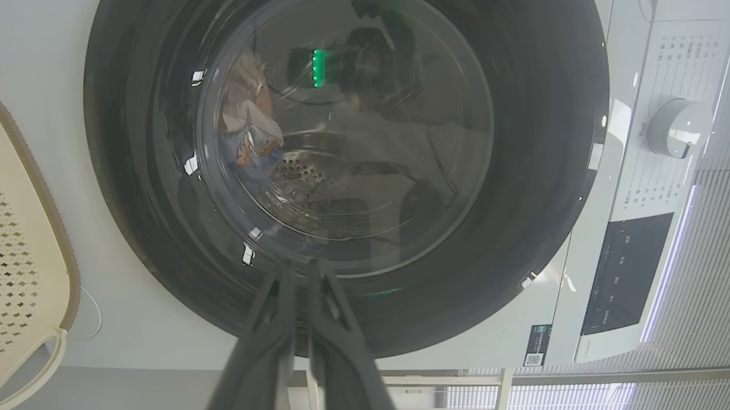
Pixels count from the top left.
Does the gap between the lens and the surface at x=403, y=164 exceed 46 inches?

nope

Compute the depth of the surface at x=337, y=4 in camera coordinates. A rough figure will do. Reply in plain English.

The depth is 16 inches.

Give the pixel coordinates of a white dial.

x=677, y=129

